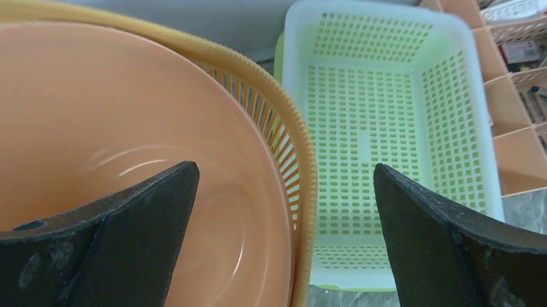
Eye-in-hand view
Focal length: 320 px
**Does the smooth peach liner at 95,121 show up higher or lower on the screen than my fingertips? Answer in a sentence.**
In the photo, the smooth peach liner at 95,121 appears higher than the fingertips.

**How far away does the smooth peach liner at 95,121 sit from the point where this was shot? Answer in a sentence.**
The z-distance from the camera to the smooth peach liner at 95,121 is 0.198 m.

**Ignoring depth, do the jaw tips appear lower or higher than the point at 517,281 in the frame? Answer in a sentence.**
The jaw tips are higher in the frame.

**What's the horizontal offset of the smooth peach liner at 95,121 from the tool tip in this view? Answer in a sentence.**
The horizontal offset in the image from the tool tip to the smooth peach liner at 95,121 is 0.120 m to the left.

